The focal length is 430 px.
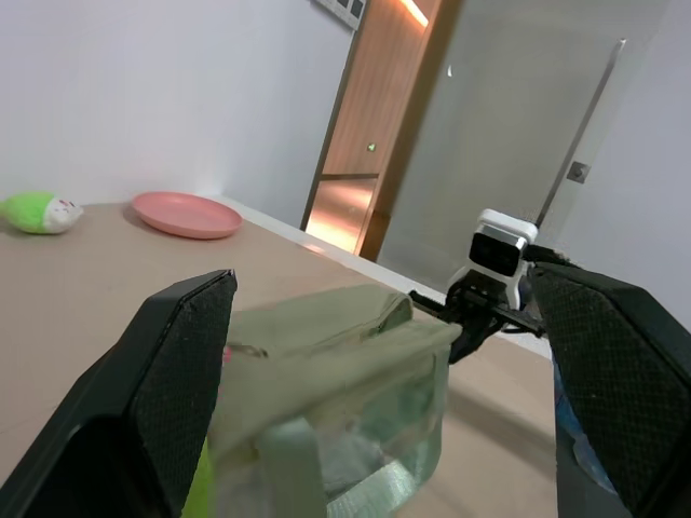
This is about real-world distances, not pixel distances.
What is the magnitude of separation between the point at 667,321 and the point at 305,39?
1.06m

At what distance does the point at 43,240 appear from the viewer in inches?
22.24

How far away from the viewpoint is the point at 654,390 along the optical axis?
62mm

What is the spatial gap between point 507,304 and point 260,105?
77.9 centimetres

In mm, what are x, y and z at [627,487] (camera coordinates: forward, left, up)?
(69, -46, -37)

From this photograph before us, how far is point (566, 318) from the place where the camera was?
8.6 cm

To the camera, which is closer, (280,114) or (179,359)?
(179,359)

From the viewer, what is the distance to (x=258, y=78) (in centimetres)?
91.5

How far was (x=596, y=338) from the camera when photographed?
2.95 inches

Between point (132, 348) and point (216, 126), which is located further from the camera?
point (216, 126)

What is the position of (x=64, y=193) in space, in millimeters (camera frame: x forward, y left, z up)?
(668, 448, 106)

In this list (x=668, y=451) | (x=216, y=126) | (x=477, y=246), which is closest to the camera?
(x=668, y=451)

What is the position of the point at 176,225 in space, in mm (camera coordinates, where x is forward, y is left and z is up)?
(701, 279, 59)

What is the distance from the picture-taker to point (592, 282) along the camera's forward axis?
8.1cm

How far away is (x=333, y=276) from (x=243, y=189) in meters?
0.38

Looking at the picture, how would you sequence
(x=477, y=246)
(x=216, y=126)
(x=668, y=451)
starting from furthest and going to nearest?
(x=216, y=126) > (x=477, y=246) > (x=668, y=451)

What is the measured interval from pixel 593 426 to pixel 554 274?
1.28 inches

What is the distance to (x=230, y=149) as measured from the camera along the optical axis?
92.8cm

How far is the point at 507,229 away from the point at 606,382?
10.95 inches

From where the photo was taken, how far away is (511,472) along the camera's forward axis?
401 millimetres

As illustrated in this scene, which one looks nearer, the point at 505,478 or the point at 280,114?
the point at 505,478

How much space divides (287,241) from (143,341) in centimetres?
80.5

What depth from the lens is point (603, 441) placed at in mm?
73
